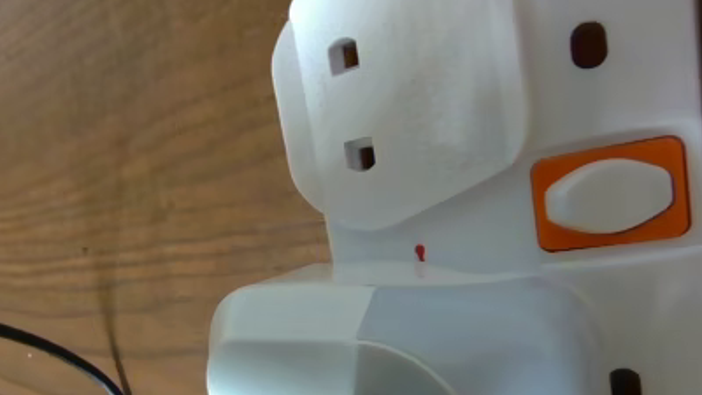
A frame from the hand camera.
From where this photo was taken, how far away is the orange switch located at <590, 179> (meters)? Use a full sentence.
Seen from the camera, the orange switch located at <590, 179> lies at a depth of 0.090 m.

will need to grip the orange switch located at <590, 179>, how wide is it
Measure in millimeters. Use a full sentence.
The true width of the orange switch located at <590, 179> is 15 mm.

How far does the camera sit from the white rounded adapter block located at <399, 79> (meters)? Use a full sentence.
The range from the camera to the white rounded adapter block located at <399, 79> is 0.101 m.

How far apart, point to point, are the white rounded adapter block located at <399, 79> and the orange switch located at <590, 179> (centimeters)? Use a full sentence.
The vector from the white rounded adapter block located at <399, 79> to the orange switch located at <590, 179> has a length of 3.6 cm.

